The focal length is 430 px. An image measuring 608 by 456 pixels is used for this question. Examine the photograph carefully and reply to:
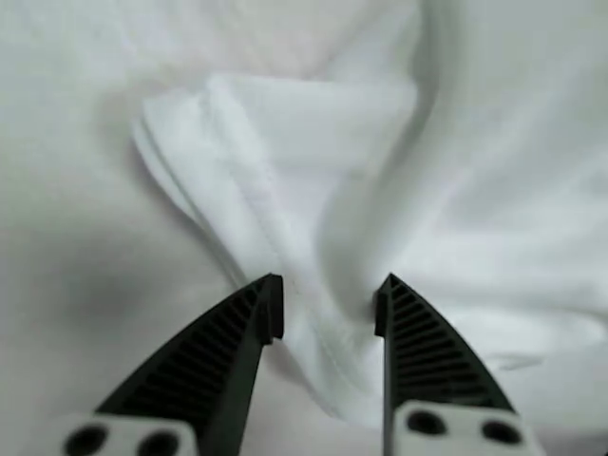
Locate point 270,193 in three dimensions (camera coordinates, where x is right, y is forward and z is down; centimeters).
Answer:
(-0.7, 13.4, -0.9)

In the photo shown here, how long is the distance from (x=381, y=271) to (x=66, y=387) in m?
0.11

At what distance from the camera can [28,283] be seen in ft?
0.42

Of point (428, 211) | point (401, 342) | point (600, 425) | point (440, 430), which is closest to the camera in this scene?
point (440, 430)

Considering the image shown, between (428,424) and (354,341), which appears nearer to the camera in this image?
(428,424)

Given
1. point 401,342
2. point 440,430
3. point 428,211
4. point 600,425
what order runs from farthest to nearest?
point 600,425, point 428,211, point 401,342, point 440,430

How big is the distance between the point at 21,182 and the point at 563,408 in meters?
0.23

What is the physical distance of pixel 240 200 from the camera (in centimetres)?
13.3

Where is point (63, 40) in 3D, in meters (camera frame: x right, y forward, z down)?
(-0.059, 0.110, -0.046)

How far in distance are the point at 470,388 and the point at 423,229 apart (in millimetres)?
69

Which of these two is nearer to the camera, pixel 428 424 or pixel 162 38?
pixel 428 424

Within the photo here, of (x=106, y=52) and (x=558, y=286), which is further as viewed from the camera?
(x=558, y=286)

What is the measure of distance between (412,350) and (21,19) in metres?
0.12

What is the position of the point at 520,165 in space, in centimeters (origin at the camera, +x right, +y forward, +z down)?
(7.3, 14.0, -1.8)

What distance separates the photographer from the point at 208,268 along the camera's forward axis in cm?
14.1

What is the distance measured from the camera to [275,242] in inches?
5.56

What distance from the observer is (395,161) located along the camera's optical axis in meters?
0.14

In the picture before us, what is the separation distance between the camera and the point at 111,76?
0.12 metres

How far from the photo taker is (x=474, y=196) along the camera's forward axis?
0.464 feet

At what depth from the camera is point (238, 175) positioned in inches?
5.09

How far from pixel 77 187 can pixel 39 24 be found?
4.2 centimetres

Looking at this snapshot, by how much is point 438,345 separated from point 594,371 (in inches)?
5.17

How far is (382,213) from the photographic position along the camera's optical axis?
14.0 cm
